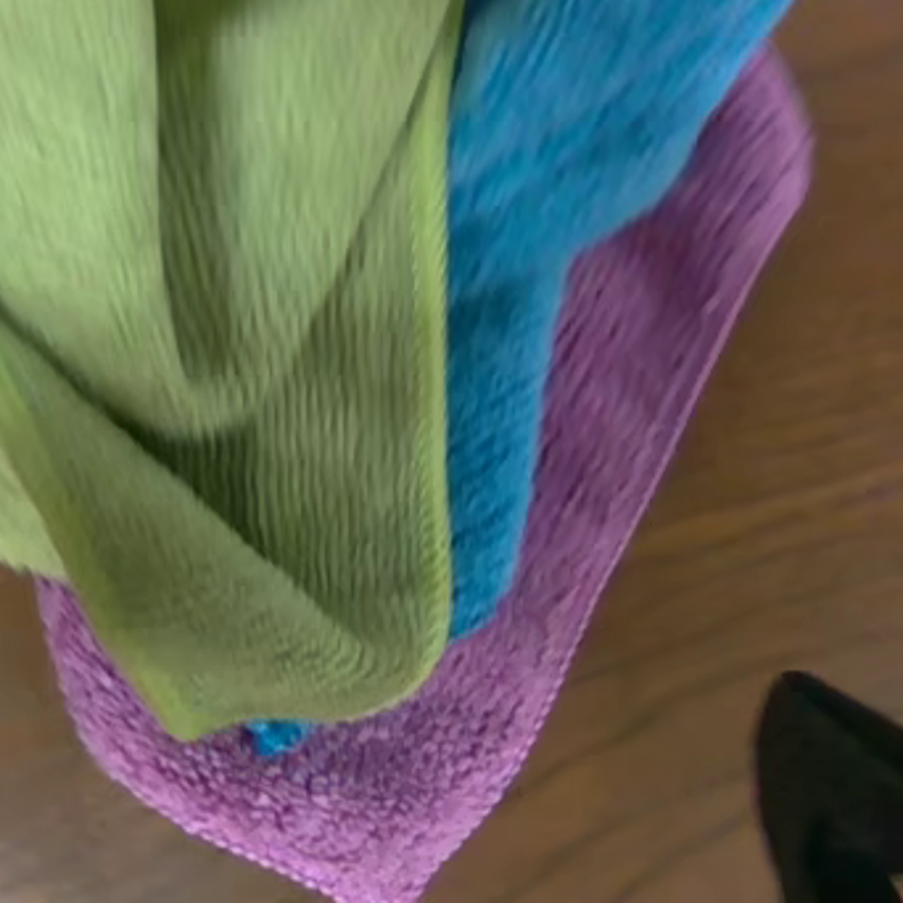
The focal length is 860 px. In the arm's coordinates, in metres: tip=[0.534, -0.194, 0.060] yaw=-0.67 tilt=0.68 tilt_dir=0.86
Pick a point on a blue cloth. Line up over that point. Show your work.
Blue cloth: pixel (613, 35)
Spot straight below the gripper: (342, 716)
Gap right in the image: about 0.038 m
Gap up in the image: about 0.098 m
Image right, in the arm's axes = (cos(yaw), sin(yaw)) = (cos(-0.67), sin(-0.67)) = (0.784, -0.621)
Image up, in the arm's axes = (-sin(yaw), cos(yaw)) = (0.621, 0.784)
Move = gap right * image right + gap up * image up = 0.038 * (0.784, -0.621) + 0.098 * (0.621, 0.784) = (0.091, 0.053) m
New position = tip + move = (0.534, -0.194) + (0.091, 0.053) = (0.625, -0.141) m
Length of the move = sqrt(0.091^2 + 0.053^2) = 0.105 m
Lined up before moving (within 0.02 m)? 0.105 >= 0.02, so no
